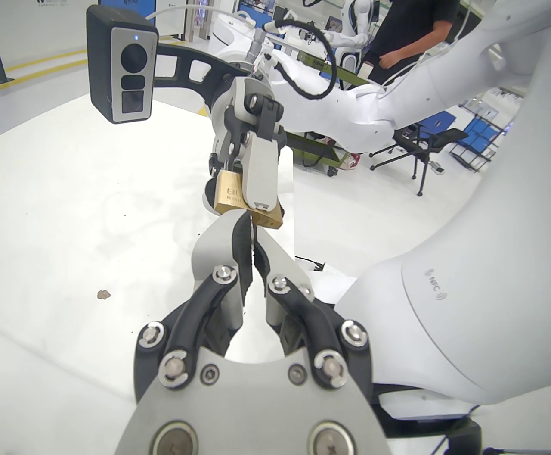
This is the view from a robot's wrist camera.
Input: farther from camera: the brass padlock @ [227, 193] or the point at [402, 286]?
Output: The point at [402, 286].
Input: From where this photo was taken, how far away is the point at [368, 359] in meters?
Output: 0.067 m.
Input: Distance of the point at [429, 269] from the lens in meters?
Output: 0.247 m.
